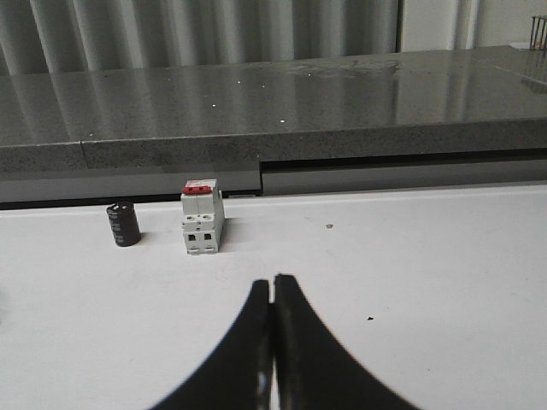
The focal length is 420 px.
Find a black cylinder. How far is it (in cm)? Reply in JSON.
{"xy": [122, 217], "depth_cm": 48.1}
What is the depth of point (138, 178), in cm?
57.7
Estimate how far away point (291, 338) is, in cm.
8.2
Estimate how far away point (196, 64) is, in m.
1.082
